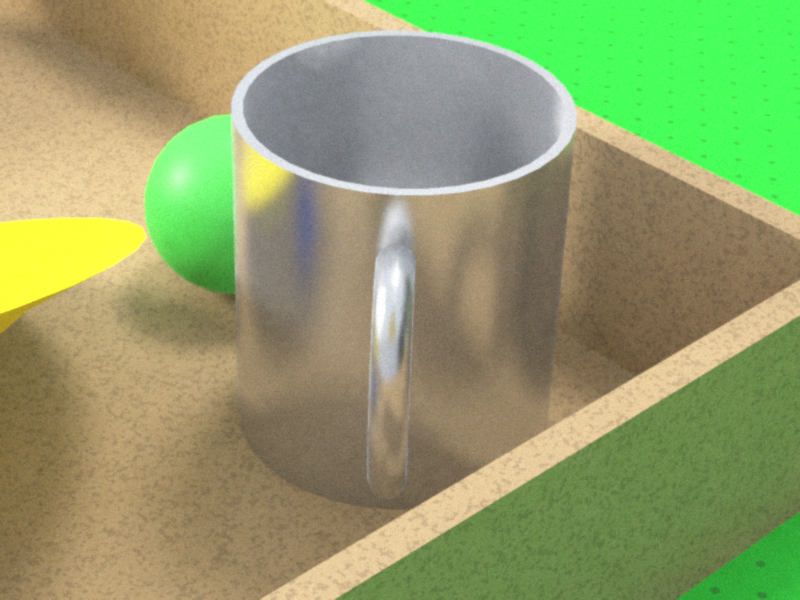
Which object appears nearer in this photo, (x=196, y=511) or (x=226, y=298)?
(x=196, y=511)

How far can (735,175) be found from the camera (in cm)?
67.1

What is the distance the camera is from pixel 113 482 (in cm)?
51.3

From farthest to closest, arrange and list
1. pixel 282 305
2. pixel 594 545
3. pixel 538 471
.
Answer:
pixel 282 305
pixel 594 545
pixel 538 471

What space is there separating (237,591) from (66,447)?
78 millimetres

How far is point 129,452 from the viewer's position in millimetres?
524

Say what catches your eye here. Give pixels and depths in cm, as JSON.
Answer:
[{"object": "mug", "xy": [393, 253], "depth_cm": 45.3}]

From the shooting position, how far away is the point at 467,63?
52.5 cm

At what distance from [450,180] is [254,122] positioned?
0.070m

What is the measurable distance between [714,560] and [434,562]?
0.124 metres

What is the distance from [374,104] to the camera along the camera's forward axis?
536 mm

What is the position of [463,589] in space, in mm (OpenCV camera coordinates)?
(14, 64, 408)

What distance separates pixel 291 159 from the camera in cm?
53.1

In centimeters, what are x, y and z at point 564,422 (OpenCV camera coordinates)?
(3.8, 2.8, 42.4)

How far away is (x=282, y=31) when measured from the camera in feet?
2.071

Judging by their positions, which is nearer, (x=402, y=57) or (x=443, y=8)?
(x=402, y=57)

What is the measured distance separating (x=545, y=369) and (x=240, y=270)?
8.9 centimetres

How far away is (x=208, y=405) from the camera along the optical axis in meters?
0.544
